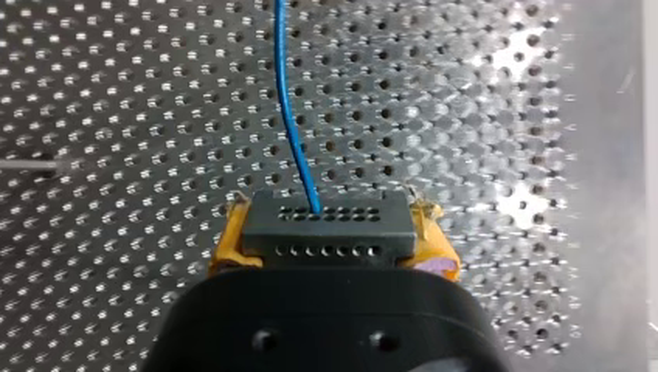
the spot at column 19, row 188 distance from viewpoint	344 mm
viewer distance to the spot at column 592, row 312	321 mm
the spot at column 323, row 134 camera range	329 mm
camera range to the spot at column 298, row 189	331 mm
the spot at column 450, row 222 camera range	325 mm
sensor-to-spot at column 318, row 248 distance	113 mm
